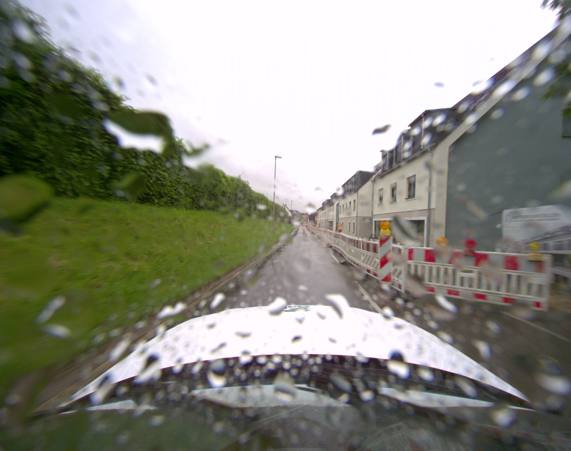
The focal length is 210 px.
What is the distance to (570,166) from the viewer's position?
1047cm

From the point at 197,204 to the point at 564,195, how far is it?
63.3 ft

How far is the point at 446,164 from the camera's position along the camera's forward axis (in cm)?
1047

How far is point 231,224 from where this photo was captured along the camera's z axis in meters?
12.0

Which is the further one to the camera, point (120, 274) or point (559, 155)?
point (559, 155)

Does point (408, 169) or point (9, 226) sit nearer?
point (9, 226)

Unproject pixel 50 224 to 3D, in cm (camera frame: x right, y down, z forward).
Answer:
(-427, 0, 383)

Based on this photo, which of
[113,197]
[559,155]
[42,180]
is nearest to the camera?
[42,180]

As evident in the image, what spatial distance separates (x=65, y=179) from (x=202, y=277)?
14.9ft

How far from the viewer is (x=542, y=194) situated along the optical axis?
417 inches

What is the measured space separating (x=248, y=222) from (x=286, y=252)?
586cm

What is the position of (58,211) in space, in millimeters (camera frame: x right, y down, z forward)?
(-4523, -247, 4181)

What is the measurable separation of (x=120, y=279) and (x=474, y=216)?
14.2 m

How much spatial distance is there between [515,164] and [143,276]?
15946 mm

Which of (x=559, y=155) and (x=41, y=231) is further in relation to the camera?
(x=559, y=155)

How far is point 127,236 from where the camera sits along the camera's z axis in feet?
15.9

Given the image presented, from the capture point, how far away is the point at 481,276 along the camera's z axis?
609 centimetres

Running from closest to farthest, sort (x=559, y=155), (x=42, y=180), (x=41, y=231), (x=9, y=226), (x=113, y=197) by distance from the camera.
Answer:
1. (x=9, y=226)
2. (x=41, y=231)
3. (x=42, y=180)
4. (x=113, y=197)
5. (x=559, y=155)

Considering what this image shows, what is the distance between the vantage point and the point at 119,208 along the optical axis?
18.5 feet

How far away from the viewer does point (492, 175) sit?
10704mm

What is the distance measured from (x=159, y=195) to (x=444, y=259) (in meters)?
10.4

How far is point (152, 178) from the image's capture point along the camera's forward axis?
8.67m

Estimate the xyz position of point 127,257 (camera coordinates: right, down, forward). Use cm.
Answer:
(-339, 68, 448)
